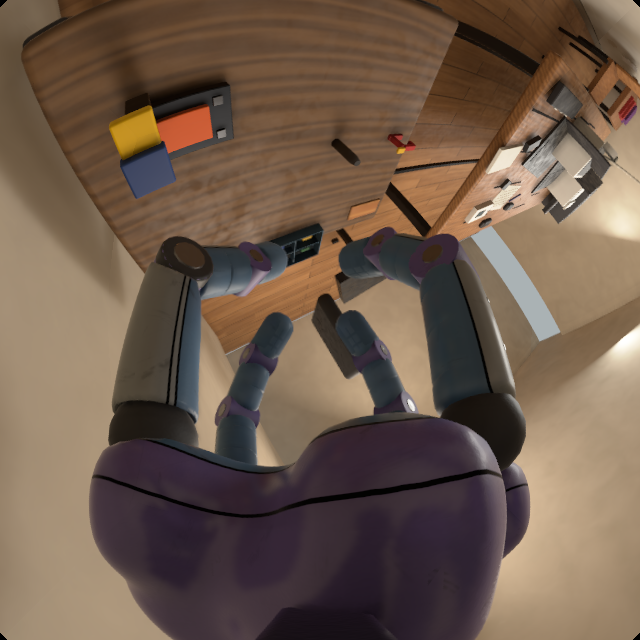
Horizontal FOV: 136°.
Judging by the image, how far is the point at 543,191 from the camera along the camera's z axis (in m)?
1.574

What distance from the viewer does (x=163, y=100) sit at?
18.7 centimetres

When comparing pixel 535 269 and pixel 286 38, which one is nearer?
pixel 286 38

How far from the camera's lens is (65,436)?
0.548ft

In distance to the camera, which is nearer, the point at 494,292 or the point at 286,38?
the point at 286,38

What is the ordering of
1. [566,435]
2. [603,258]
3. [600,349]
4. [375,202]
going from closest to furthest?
[375,202]
[566,435]
[600,349]
[603,258]

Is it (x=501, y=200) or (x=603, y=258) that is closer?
(x=501, y=200)

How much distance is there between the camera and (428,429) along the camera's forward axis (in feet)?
0.102

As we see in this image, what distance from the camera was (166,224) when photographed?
36.0 centimetres

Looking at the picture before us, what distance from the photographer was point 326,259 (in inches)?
100.63

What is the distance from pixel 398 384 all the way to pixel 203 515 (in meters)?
0.142

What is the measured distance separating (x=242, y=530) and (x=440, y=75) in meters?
1.898

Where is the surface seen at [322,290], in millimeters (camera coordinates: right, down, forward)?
(30, -358, 3254)

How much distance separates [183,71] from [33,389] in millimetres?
358

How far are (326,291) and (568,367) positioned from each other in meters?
3.530

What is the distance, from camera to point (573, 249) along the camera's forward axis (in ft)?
9.223

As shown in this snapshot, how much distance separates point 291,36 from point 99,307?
0.512 m

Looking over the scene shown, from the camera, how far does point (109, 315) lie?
406mm

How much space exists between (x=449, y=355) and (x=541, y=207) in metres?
4.973

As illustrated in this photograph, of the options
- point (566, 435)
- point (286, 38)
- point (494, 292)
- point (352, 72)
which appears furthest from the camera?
point (494, 292)

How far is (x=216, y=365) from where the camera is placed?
1.640m

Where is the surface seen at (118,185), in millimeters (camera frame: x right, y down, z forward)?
(-260, -173, 249)

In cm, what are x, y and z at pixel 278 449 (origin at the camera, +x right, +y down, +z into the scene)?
(-52.0, 162.3, 308.7)
